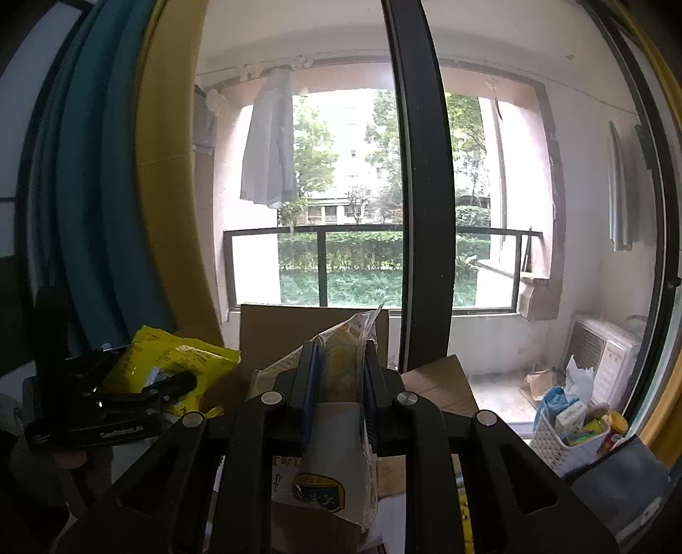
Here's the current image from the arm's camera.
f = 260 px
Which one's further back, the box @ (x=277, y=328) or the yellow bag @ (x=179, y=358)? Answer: The box.
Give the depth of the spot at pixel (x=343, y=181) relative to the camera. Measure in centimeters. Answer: About 161.4 cm.
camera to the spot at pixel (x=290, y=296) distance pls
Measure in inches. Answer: About 74.9 in.
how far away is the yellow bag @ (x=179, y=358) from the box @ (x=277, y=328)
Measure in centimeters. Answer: About 24.7 cm.
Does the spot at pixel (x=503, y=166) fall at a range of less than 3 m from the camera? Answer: Yes.
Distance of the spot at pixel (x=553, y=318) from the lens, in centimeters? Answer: About 150.5 cm.
